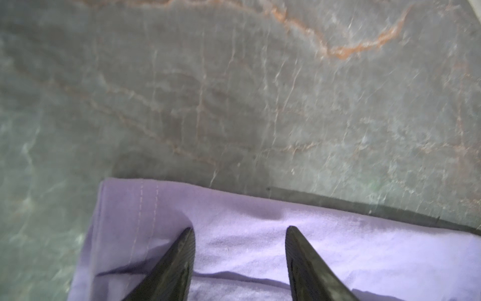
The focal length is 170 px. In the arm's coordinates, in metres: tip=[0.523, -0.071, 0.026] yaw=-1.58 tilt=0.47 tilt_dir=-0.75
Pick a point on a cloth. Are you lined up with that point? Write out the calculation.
Cloth: at (393, 260)
Going straight down, the gripper lands at: (233, 230)
Error right in the image ≈ 0.153 m
Error up in the image ≈ -0.059 m
Image right, in the arm's axes = (cos(yaw), sin(yaw)) = (cos(-1.58), sin(-1.58)) = (-0.009, -1.000)
Image up, in the arm's axes = (-sin(yaw), cos(yaw)) = (1.000, -0.009)
Move = error right × image right + error up × image up = 0.153 × (-0.009, -1.000) + (-0.059) × (1.000, -0.009) = (-0.060, -0.152) m
Target = tip + move = (0.523, -0.071) + (-0.060, -0.152) = (0.463, -0.223) m
Distance to move = √((-0.060)² + (-0.152)²) = 0.163 m
Lined up (within 0.02 m)? 0.163 ≥ 0.02, so no
